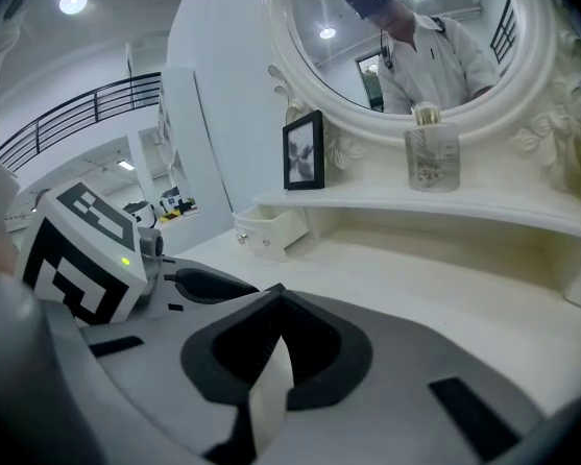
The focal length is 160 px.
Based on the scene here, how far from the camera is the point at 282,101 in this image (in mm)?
333

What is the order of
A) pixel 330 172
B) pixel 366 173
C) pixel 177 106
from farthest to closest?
pixel 177 106 > pixel 330 172 > pixel 366 173

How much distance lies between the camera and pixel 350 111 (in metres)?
0.221

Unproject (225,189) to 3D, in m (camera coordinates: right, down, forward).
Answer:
(-0.510, -0.337, 1.148)

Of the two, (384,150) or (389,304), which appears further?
(384,150)

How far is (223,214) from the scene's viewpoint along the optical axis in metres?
1.205

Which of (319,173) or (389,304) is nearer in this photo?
(389,304)

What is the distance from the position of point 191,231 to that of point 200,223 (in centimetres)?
9.6

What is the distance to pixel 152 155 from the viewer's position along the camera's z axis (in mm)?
2422

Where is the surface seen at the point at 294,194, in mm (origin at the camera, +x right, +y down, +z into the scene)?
(9, -76, 308)

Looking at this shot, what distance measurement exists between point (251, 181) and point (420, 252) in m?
0.709

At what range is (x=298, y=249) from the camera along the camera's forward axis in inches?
11.48

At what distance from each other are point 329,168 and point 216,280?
1.011ft

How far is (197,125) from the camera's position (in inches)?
36.11

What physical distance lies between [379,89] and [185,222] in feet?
4.175

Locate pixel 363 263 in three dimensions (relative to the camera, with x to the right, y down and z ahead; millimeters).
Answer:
(106, 46, 219)

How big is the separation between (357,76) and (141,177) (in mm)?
3452

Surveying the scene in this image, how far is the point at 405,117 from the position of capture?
0.171 meters

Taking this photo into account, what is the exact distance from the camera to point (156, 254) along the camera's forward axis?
103 mm

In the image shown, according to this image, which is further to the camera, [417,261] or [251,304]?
[417,261]

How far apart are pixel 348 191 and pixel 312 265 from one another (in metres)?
0.130

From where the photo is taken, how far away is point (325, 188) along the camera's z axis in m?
0.294

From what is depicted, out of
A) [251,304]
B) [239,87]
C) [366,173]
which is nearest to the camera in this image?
[251,304]
